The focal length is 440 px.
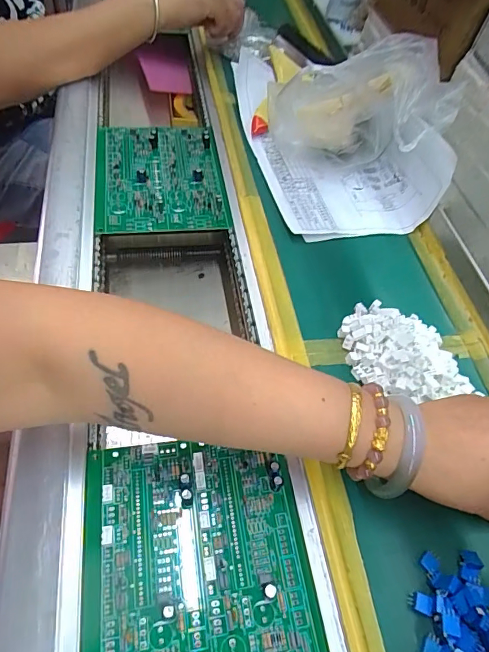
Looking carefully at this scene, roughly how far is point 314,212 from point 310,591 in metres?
0.34

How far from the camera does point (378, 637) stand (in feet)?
0.81

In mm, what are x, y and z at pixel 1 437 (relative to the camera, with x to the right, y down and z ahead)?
(-313, 144, 565)

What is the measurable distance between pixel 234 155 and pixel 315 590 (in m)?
0.42

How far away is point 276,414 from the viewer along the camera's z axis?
240 mm

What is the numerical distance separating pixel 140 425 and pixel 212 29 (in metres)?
0.56

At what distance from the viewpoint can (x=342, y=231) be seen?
0.44m

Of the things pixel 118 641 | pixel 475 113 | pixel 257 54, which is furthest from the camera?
pixel 257 54

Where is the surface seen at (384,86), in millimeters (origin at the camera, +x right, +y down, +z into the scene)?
(142, -242, 444)

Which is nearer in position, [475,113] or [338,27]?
[475,113]

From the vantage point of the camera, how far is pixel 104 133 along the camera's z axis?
50.9 centimetres

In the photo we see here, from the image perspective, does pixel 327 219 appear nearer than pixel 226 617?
No

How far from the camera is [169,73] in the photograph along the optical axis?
0.72 metres

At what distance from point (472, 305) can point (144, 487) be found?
1.056 feet

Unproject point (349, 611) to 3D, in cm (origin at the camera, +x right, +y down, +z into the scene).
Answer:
(6.1, 16.7, 25.7)

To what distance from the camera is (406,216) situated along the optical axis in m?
0.47

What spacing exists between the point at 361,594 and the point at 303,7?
82.6 centimetres

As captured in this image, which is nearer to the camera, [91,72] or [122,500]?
[122,500]

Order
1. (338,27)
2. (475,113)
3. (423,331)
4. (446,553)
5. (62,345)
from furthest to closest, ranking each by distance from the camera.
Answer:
(338,27) → (475,113) → (423,331) → (446,553) → (62,345)

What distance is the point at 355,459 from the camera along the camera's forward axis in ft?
0.82

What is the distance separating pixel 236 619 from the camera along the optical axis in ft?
0.85

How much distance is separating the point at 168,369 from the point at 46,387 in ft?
0.20

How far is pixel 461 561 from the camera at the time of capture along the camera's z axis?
0.915ft
